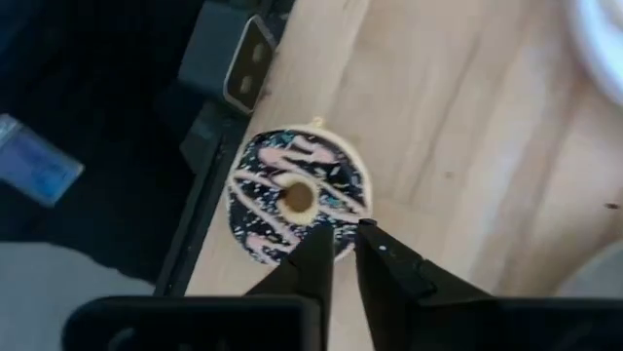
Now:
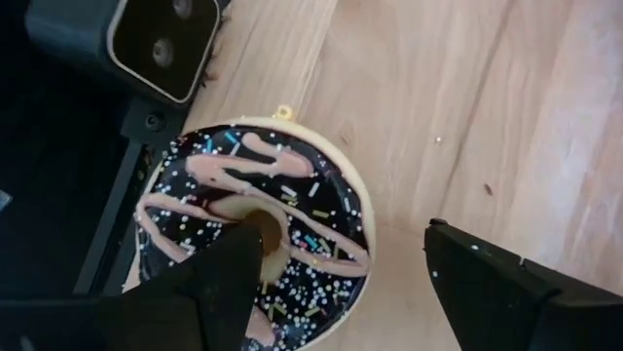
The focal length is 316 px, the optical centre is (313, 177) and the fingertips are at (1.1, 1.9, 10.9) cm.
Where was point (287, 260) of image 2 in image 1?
[317, 212]
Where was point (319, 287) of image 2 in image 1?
[336, 228]
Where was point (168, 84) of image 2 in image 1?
[246, 102]
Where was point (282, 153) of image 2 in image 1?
[317, 148]
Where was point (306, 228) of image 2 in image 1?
[329, 194]
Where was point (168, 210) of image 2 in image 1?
[249, 180]
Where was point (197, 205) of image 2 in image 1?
[265, 177]
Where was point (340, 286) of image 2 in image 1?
[349, 228]
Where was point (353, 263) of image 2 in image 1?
[356, 215]
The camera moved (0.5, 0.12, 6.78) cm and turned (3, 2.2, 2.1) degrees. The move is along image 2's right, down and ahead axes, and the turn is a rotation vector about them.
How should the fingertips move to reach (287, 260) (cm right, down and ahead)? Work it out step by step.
In image 1: (317, 212)
Lens distortion: small
Corrected for the turn = (317, 212) rotated by (-3, -2.2, -2.1) degrees = (306, 229)
Parallax in y = 229 - 260 = -31 px
Pixels from centre = 229 - 177 = 52 px
Depth = (focal length * move down - pixels from centre * move ahead) / parallax = (316 * 0.12 - 52 * 6.78) / (-31) = (37.92 - 352.56) / (-31) = -314.64 / (-31) = 10.1 cm
Right of the camera = (x - centre x) * depth / focal length = (287 - 313) * 10.1 / 316 = -0.8 cm
Down from the camera = (y - centre y) * depth / focal length = (260 - 177) * 10.1 / 316 = 2.7 cm
From the fingertips = (right, down, depth) - fingertips = (-0.8, 2.7, 10.1) - (1.1, 1.9, 10.9) = (-1.9, 0.8, -0.8) cm
Would the fingertips close on that exact spot? yes
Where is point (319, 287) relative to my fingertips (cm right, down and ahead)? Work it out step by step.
In image 1: (336, 228)
Lens distortion: small
Corrected for the turn = (336, 228) rotated by (-3, -2.2, -2.1) degrees = (326, 244)
Parallax in y = 244 - 287 = -43 px
Pixels from centre = 244 - 177 = 67 px
Depth = (focal length * move down - pixels from centre * move ahead) / parallax = (316 * 0.12 - 67 * 6.78) / (-43) = (37.92 - 454.26) / (-43) = -416.34 / (-43) = 9.7 cm
Right of the camera = (x - centre x) * depth / focal length = (319 - 313) * 9.7 / 316 = 0.2 cm
Down from the camera = (y - centre y) * depth / focal length = (287 - 177) * 9.7 / 316 = 3.4 cm
From the fingertips = (right, down, depth) - fingertips = (0.2, 3.4, 9.7) - (1.1, 1.9, 10.9) = (-0.9, 1.5, -1.2) cm
Would the fingertips close on that exact spot? yes
